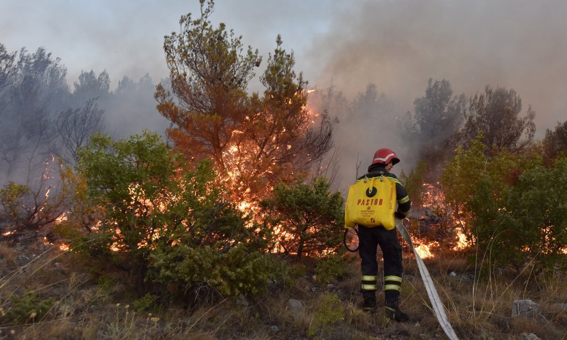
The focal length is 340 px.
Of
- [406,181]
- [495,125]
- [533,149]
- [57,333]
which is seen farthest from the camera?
[495,125]

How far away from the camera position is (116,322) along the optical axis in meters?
2.71

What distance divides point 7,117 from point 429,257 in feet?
119

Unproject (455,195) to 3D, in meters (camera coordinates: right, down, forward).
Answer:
(3.86, 0.58, 7.66)

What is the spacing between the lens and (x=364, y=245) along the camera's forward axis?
4375mm

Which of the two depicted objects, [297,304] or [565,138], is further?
[565,138]

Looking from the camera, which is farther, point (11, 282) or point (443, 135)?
point (443, 135)

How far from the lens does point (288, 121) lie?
1034 cm

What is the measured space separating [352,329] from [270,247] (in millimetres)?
1722

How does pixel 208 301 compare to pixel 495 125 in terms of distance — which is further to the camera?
pixel 495 125

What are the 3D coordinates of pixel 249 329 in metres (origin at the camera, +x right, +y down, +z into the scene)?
(-0.33, 1.59, 3.41)

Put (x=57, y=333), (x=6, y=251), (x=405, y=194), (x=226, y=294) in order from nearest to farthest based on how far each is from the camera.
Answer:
1. (x=57, y=333)
2. (x=226, y=294)
3. (x=405, y=194)
4. (x=6, y=251)

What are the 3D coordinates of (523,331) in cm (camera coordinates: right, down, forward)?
(247, 167, 353)

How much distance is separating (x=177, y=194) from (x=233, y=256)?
1.04 meters

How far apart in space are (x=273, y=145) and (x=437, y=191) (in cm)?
779

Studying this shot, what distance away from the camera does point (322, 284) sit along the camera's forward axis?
205 inches

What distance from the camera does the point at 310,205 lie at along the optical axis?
5.84 metres

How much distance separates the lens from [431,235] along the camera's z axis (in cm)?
898

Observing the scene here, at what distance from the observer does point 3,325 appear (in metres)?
2.71

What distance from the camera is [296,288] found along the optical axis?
15.6 feet

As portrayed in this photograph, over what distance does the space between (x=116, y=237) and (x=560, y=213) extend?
18.8 ft

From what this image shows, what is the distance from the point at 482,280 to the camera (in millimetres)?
5148

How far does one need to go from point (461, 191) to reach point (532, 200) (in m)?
2.63
